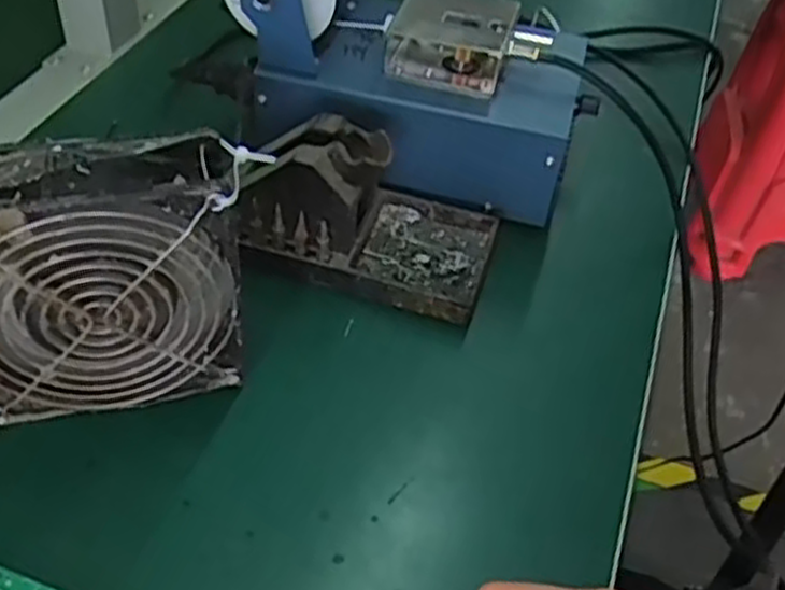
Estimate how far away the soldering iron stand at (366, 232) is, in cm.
46.2
